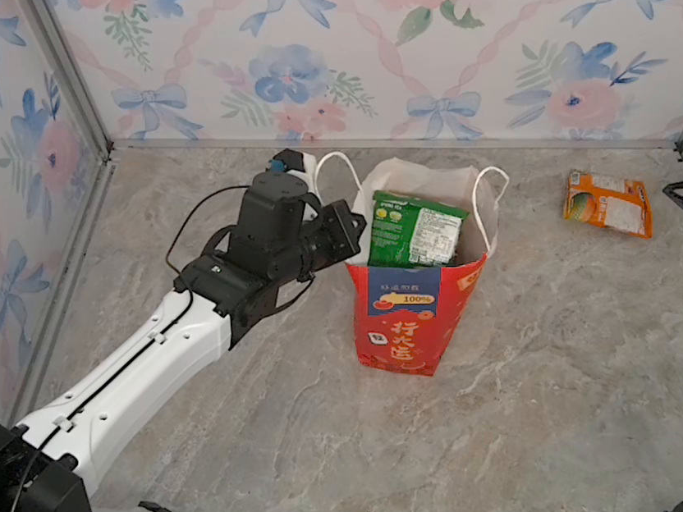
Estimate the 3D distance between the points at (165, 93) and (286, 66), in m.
0.24
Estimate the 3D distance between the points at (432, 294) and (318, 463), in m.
0.29
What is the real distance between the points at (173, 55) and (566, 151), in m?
0.78
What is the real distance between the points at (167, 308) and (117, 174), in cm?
75.2
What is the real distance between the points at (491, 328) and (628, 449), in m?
0.25
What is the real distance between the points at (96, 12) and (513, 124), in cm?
80.1
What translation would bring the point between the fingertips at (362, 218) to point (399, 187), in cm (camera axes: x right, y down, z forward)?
5.3, -4.3, 7.9
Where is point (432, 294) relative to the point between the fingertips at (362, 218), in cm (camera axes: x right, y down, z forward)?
8.8, 9.5, -2.8
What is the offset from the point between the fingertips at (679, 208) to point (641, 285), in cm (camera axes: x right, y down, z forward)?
1.0, 13.0, 14.2
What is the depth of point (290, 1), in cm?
103.5
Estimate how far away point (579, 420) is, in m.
0.89
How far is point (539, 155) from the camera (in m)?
1.22
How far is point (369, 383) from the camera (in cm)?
91.6
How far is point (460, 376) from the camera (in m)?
0.93
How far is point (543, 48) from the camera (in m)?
1.11
